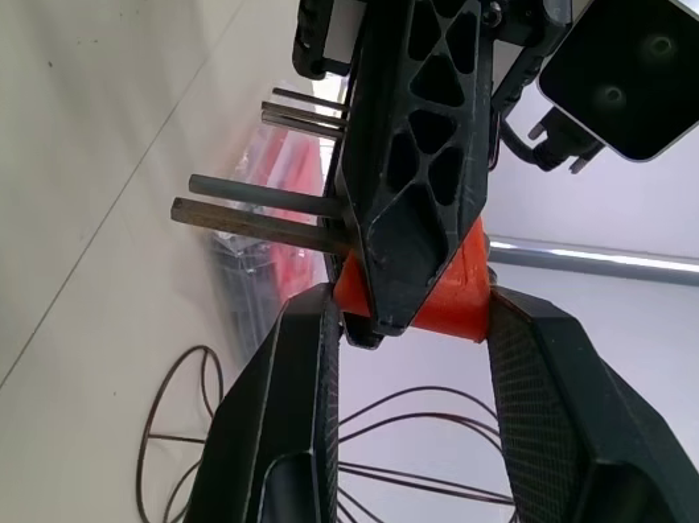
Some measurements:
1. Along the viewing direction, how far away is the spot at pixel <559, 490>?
About 65 mm.
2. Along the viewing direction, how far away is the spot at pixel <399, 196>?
About 87 mm.
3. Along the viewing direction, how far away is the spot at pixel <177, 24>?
About 334 mm.
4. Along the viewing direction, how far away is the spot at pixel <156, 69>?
About 315 mm.
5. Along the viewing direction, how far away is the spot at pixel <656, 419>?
About 66 mm.
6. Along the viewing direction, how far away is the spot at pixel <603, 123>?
About 152 mm.
